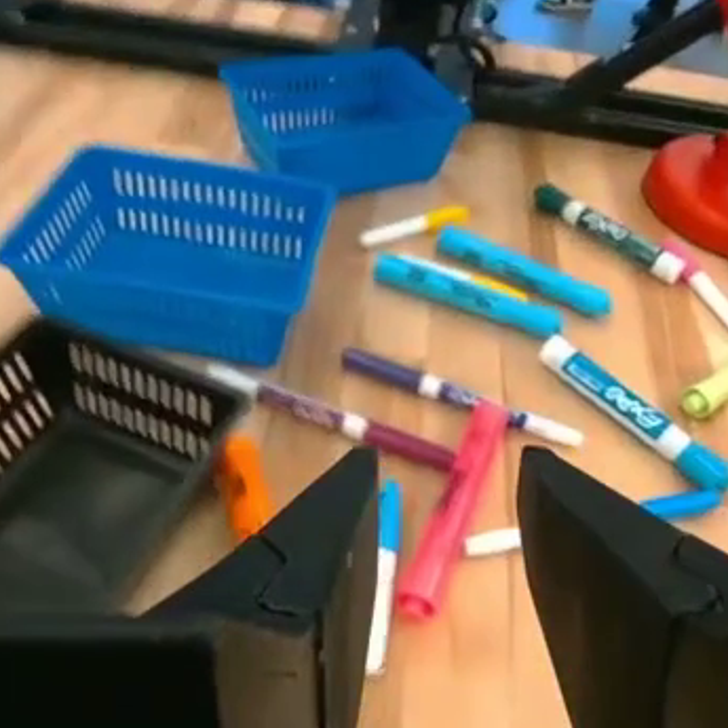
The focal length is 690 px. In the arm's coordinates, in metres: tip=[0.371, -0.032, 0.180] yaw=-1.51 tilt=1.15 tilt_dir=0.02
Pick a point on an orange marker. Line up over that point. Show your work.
Orange marker: pixel (243, 486)
Going straight down, the gripper lands: below the picture
Offset right in the picture ≈ -0.061 m
Offset up in the picture ≈ 0.118 m
Picture right, in the arm's axes = (cos(yaw), sin(yaw)) = (cos(-1.51), sin(-1.51)) = (0.061, -0.998)
Picture up, in the arm's axes = (-sin(yaw), cos(yaw)) = (0.998, 0.061)
Move = offset right · picture right + offset up · picture up = -0.061 · (0.061, -0.998) + 0.118 · (0.998, 0.061) = (0.114, 0.068) m
Goal = tip + move = (0.371, -0.032) + (0.114, 0.068) = (0.485, 0.036) m
Distance to move = √(0.114² + 0.068²) = 0.133 m
Lined up before the move (within 0.02 m)? 0.133 ≥ 0.02, so no
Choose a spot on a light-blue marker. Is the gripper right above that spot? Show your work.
Light-blue marker: pixel (650, 427)
Going straight down, the gripper lands: below the picture
Offset right in the picture ≈ 0.144 m
Offset up in the picture ≈ 0.171 m
Picture right, in the arm's axes = (cos(yaw), sin(yaw)) = (cos(-1.51), sin(-1.51)) = (0.061, -0.998)
Picture up, in the arm's axes = (-sin(yaw), cos(yaw)) = (0.998, 0.061)
Move = offset right · picture right + offset up · picture up = 0.144 · (0.061, -0.998) + 0.171 · (0.998, 0.061) = (0.179, -0.133) m
Goal = tip + move = (0.371, -0.032) + (0.179, -0.133) = (0.550, -0.165) m
Distance to move = √(0.179² + (-0.133)²) = 0.223 m
Lined up (within 0.02 m)? 0.223 ≥ 0.02, so no
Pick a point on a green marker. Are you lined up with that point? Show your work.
Green marker: pixel (661, 262)
Going straight down, the gripper lands: below the picture
Offset right in the picture ≈ 0.193 m
Offset up in the picture ≈ 0.320 m
Picture right, in the arm's axes = (cos(yaw), sin(yaw)) = (cos(-1.51), sin(-1.51)) = (0.061, -0.998)
Picture up, in the arm's axes = (-sin(yaw), cos(yaw)) = (0.998, 0.061)
Move = offset right · picture right + offset up · picture up = 0.193 · (0.061, -0.998) + 0.320 · (0.998, 0.061) = (0.331, -0.173) m
Goal = tip + move = (0.371, -0.032) + (0.331, -0.173) = (0.702, -0.205) m
Distance to move = √(0.331² + (-0.173)²) = 0.373 m
Lined up (within 0.02 m)? 0.373 ≥ 0.02, so no
